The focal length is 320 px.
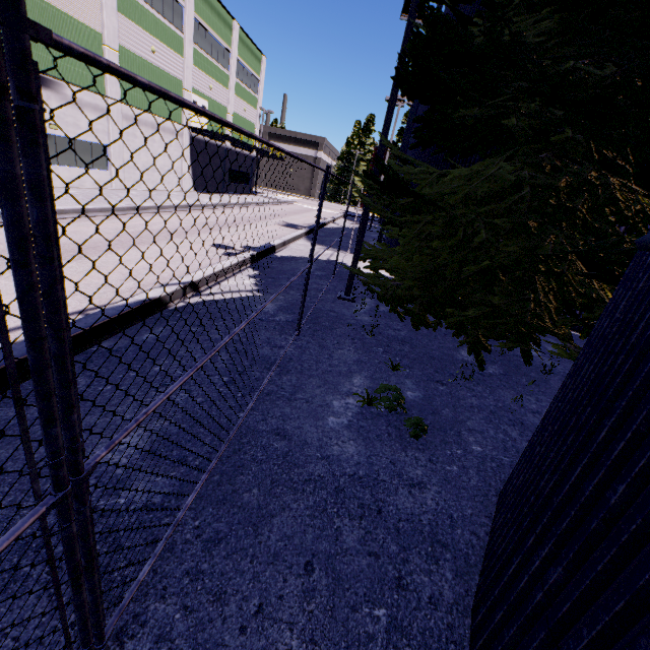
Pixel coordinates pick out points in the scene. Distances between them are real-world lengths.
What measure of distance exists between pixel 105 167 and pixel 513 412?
25.4 metres

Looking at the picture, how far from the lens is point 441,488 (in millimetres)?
3707

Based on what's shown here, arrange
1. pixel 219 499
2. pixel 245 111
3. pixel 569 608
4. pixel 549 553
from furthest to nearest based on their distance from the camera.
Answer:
pixel 245 111 > pixel 219 499 > pixel 549 553 > pixel 569 608

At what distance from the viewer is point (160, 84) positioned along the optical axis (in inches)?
914

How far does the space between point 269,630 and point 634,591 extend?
2177 millimetres

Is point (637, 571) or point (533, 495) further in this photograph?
point (533, 495)

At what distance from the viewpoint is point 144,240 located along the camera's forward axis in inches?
455

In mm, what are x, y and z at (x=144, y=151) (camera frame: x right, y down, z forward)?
(-12888, -12380, 23234)

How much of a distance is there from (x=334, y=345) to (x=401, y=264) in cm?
251

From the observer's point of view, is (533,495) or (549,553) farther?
(533,495)

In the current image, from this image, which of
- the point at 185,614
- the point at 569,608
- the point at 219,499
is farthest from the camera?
the point at 219,499

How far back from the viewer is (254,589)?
2.45 metres

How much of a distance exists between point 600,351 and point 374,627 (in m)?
2.61

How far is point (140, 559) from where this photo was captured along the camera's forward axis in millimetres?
2490

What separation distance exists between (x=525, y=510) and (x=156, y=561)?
2.81 metres

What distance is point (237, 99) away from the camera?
34.2 meters

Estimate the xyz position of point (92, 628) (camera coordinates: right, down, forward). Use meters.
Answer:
(-1.33, 1.74, 1.87)

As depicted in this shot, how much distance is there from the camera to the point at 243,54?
33.2m

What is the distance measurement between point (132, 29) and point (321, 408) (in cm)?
2717

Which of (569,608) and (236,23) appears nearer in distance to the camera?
(569,608)

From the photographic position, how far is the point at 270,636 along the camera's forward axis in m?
2.22

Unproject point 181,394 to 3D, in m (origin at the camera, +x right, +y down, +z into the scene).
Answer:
(-1.90, 0.92, 4.29)

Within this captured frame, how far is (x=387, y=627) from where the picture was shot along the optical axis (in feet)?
7.88
